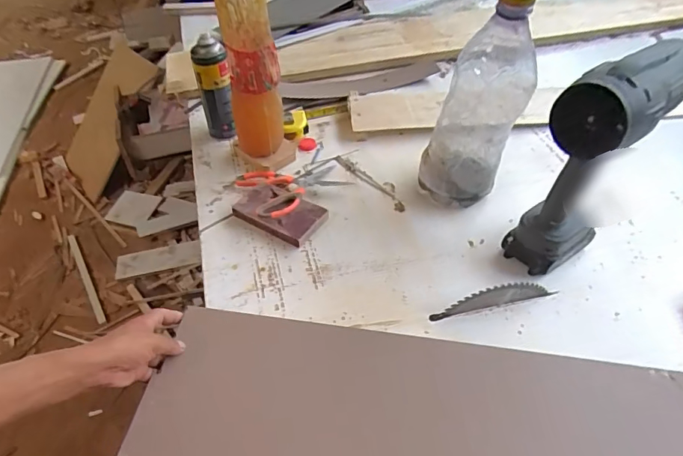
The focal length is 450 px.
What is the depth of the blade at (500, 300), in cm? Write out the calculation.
Opposite edges: (429, 320), (557, 291)
Real size parallel to the image plane ~ 17.0 cm
Size in pixels = sqrt((557 - 429)**2 + (320 - 291)**2) = 131 px
Depth = focal length * real size / size in pixels = 450 * 17.0 / 131 = 58.4 cm
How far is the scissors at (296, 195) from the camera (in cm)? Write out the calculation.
Opposite edges: (242, 188), (345, 182)
Real size parallel to the image plane ~ 17.4 cm
Size in pixels = sqrt((345 - 242)**2 + (188 - 182)**2) = 103 px
Depth = focal length * real size / size in pixels = 450 * 17.4 / 103 = 76.0 cm
